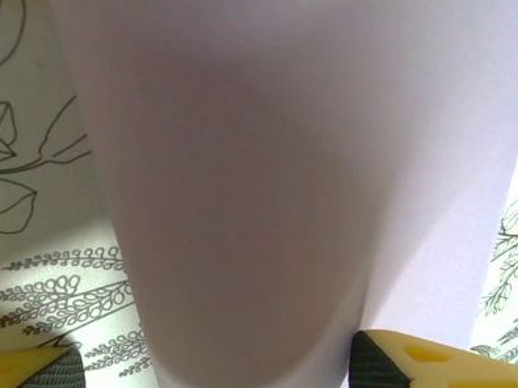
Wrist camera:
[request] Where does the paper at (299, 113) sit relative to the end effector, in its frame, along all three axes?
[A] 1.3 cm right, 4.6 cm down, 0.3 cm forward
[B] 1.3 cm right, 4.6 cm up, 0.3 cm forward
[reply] [B] 1.3 cm right, 4.6 cm up, 0.3 cm forward
